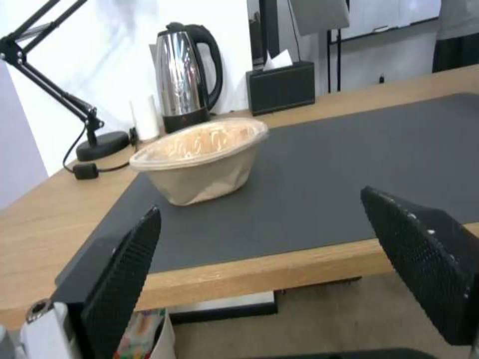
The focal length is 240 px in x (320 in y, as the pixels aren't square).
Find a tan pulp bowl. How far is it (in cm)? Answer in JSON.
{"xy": [202, 162], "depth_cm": 30.2}
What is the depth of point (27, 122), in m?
0.896
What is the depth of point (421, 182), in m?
0.307
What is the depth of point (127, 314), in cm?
9.0
